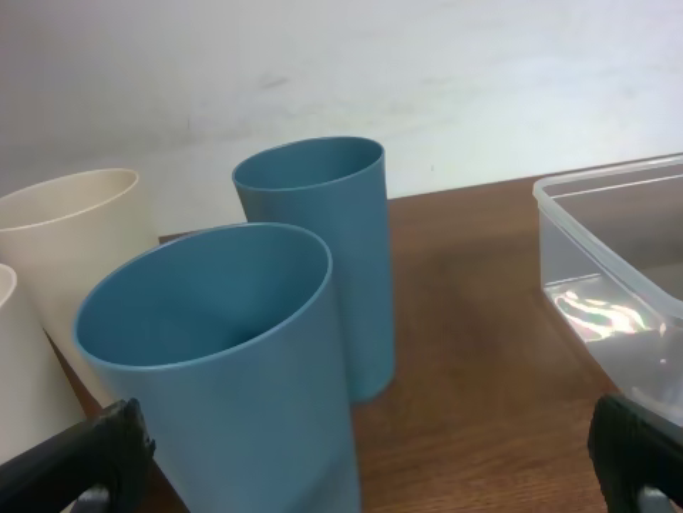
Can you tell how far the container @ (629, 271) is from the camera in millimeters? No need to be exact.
The photo places the container @ (629, 271) at a depth of 248 mm.
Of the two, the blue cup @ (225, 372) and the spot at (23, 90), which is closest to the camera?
In the depth comparison of the blue cup @ (225, 372) and the spot at (23, 90), the closer one is the blue cup @ (225, 372).
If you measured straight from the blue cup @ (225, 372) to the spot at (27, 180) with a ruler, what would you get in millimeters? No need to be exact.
A string stretched from the blue cup @ (225, 372) to the spot at (27, 180) would measure 595 mm.
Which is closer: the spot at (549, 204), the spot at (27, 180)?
Of the two, the spot at (549, 204) and the spot at (27, 180), the one nearest the camera is the spot at (549, 204).
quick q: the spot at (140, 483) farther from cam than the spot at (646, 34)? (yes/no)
no
